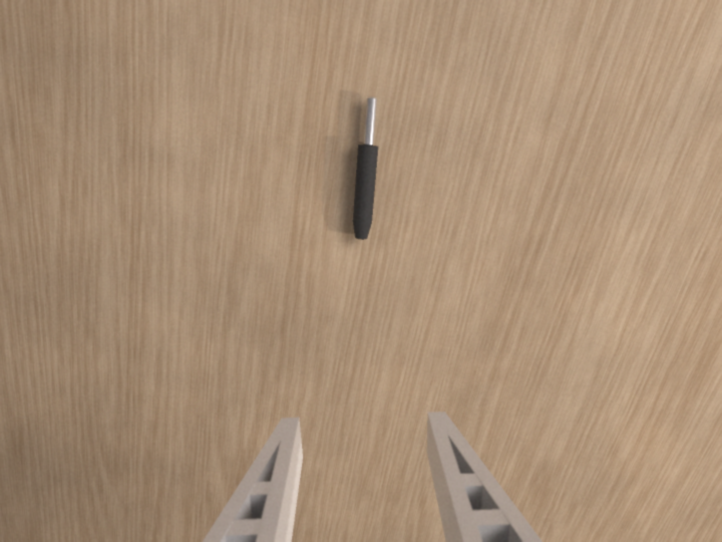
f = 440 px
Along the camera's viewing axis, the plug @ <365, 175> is 17.4cm out.
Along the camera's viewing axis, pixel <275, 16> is 16.2cm out.
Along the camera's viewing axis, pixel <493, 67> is 16.9cm out.
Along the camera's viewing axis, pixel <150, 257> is 19.3cm out.
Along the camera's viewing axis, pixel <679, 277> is 19.9cm out.
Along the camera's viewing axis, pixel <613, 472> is 23.7cm out.
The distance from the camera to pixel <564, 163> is 18.1cm.
